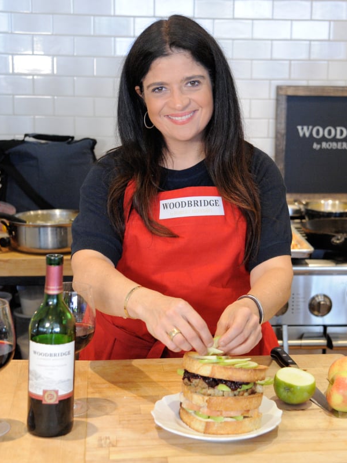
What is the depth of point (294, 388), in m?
1.418
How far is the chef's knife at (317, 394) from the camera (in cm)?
160.9
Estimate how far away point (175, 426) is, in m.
1.314
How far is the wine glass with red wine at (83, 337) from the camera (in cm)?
141.0
